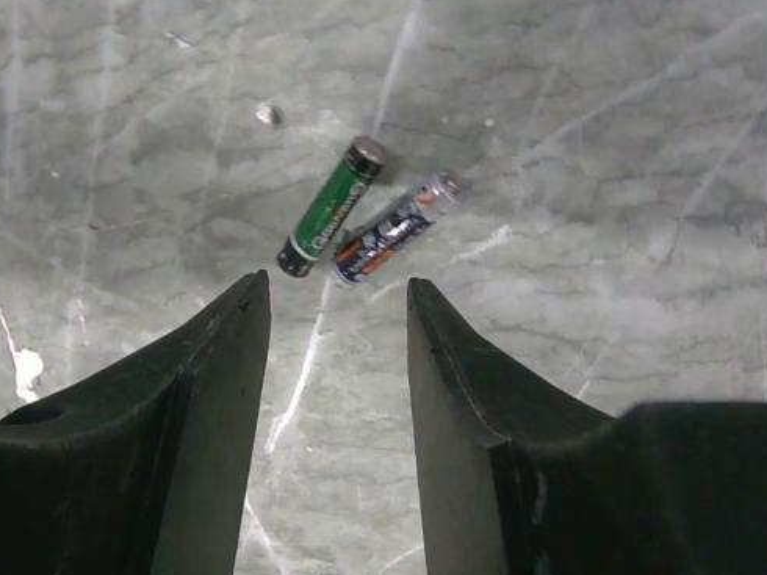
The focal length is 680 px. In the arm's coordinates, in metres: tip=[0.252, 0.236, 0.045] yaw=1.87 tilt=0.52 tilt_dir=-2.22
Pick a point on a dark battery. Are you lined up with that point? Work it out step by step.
Dark battery: at (406, 220)
Spot straight below the gripper: (373, 233)
Gap right in the image ~ 0.008 m
Gap up in the image ~ 0.005 m
Image right, in the arm's axes = (cos(yaw), sin(yaw)) = (cos(1.87), sin(1.87)) = (-0.295, 0.956)
Image up, in the arm's axes = (-sin(yaw), cos(yaw)) = (-0.956, -0.295)
Move = gap right * image right + gap up * image up = 0.008 * (-0.295, 0.956) + 0.005 * (-0.956, -0.295) = (-0.007, 0.006) m
New position = tip + move = (0.252, 0.236) + (-0.007, 0.006) = (0.245, 0.242) m
Distance to move = sqrt((-0.007)**2 + 0.006**2) = 0.009 m
Lined up (within 0.02 m)? 0.009 < 0.02, so yes
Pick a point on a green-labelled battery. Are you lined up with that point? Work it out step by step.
Green-labelled battery: at (360, 165)
Spot straight below the gripper: (373, 233)
Gap right in the image ~ -0.003 m
Gap up in the image ~ 0.020 m
Image right, in the arm's axes = (cos(yaw), sin(yaw)) = (cos(1.87), sin(1.87)) = (-0.295, 0.956)
Image up, in the arm's axes = (-sin(yaw), cos(yaw)) = (-0.956, -0.295)
Move = gap right * image right + gap up * image up = -0.003 * (-0.295, 0.956) + 0.020 * (-0.956, -0.295) = (-0.018, -0.009) m
New position = tip + move = (0.252, 0.236) + (-0.018, -0.009) = (0.234, 0.227) m
Distance to move = sqrt((-0.018)**2 + (-0.009)**2) = 0.02012 m
Lined up (within 0.02 m)? 0.02012 >= 0.02, so no
